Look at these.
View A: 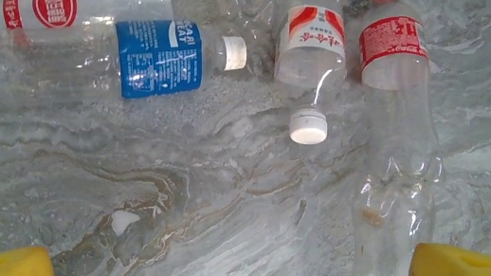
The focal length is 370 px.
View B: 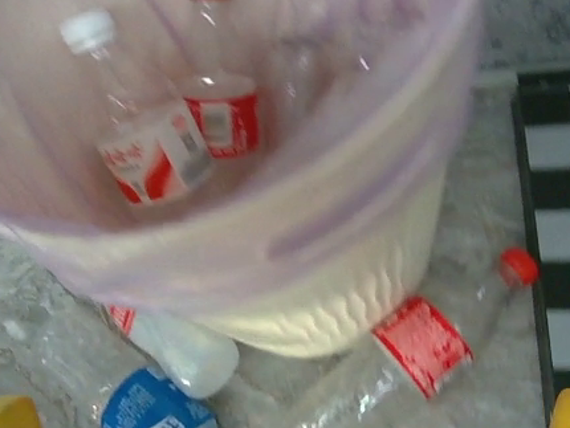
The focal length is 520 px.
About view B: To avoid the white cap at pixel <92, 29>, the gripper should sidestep right.
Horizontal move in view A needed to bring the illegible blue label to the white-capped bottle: right.
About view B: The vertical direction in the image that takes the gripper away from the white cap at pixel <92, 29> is down.
